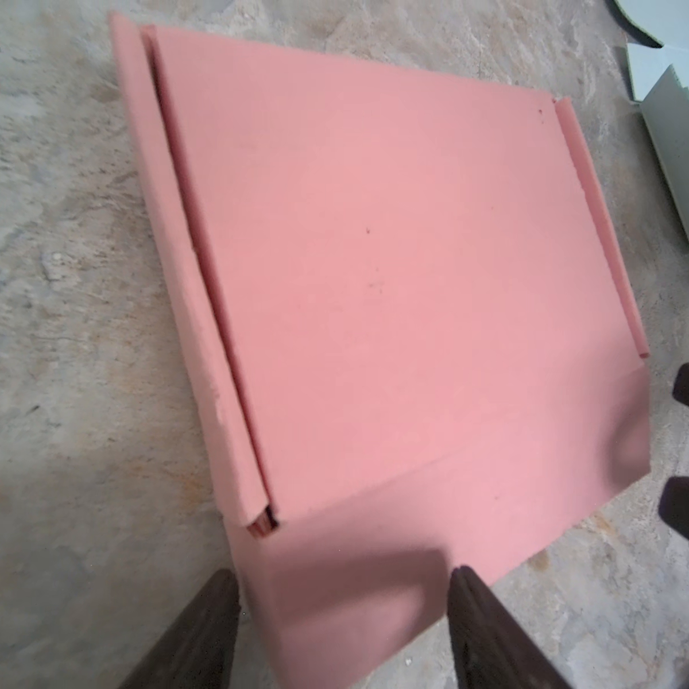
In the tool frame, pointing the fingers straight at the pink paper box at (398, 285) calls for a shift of 1.5 cm right and 6.0 cm up.
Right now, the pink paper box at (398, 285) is 7.2 cm from the gripper tips.
